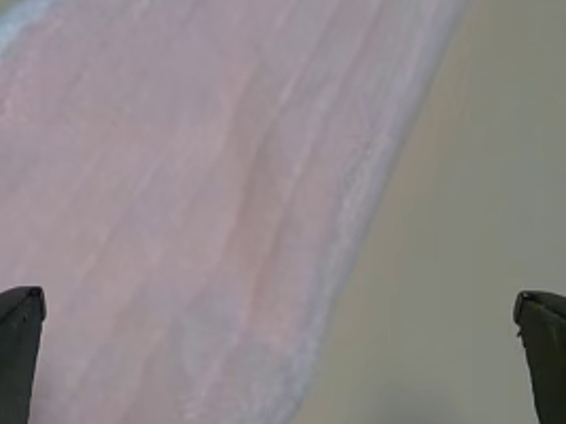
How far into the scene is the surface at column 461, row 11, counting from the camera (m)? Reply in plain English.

From the viewpoint of this photo, the surface at column 461, row 11 is 0.256 metres away.

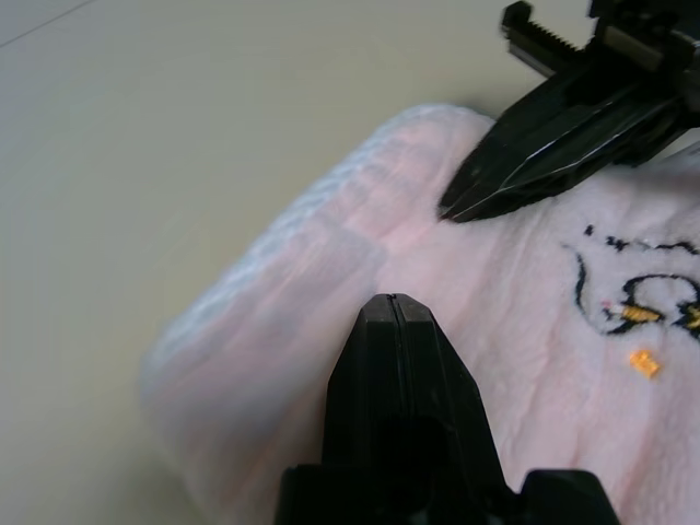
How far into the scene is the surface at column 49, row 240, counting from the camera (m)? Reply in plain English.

From the viewpoint of this photo, the surface at column 49, row 240 is 0.178 metres away.

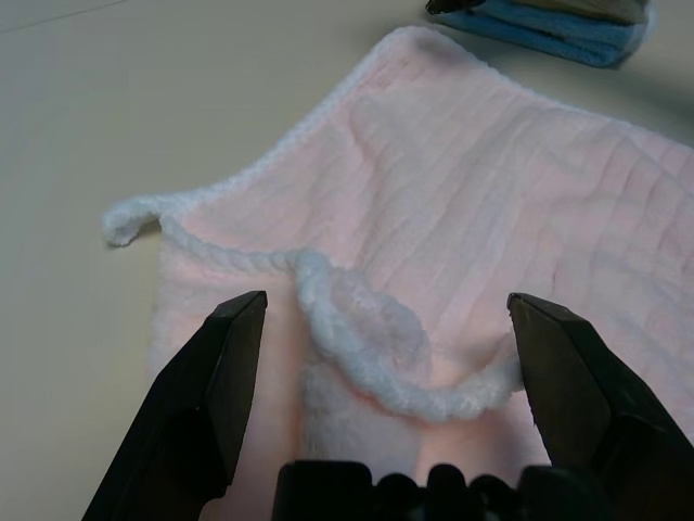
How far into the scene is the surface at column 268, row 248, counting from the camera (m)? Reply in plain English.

From the viewpoint of this photo, the surface at column 268, row 248 is 0.181 metres away.

